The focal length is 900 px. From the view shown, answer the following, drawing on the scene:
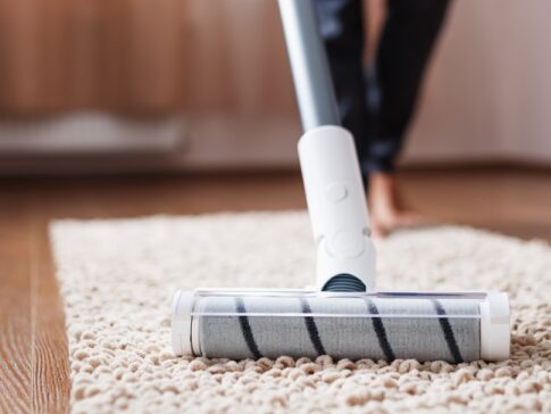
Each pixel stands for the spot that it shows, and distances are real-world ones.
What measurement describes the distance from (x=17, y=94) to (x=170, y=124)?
48 cm

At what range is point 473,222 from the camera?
1.73m

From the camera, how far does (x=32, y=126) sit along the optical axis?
9.14 feet

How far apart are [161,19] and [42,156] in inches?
23.5

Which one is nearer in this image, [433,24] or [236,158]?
[433,24]

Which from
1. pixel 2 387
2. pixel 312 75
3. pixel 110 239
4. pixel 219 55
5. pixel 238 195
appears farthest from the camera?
pixel 219 55

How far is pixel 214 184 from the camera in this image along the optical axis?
271cm

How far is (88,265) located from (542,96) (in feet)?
7.83

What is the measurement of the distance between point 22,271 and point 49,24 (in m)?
1.65

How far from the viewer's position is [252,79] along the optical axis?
2934 mm

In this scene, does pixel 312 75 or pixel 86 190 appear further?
pixel 86 190

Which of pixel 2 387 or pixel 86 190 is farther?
pixel 86 190

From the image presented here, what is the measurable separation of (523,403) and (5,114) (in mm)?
2423

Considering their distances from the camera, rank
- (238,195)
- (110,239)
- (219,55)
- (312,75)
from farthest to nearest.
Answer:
1. (219,55)
2. (238,195)
3. (110,239)
4. (312,75)

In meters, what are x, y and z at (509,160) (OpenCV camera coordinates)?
(0.90, -0.18, 3.43)

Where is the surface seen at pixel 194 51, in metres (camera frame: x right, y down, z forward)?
(-0.26, -0.50, 2.91)

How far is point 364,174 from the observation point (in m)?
1.55

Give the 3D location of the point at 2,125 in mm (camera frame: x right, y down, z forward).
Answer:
(-830, -248, 2763)

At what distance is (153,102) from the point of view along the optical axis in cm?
280

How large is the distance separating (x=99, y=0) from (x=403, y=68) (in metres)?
1.46

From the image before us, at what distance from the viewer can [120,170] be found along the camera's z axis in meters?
3.01

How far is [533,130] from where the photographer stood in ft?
10.8

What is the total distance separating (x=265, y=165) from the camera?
3.15 m
